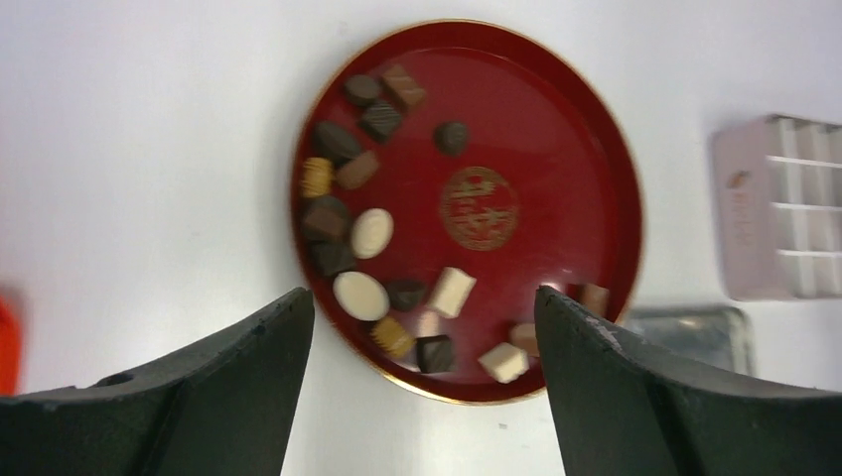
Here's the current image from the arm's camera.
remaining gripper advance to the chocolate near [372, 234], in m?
about 0.122 m

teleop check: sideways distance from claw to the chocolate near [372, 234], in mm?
left by 37 mm

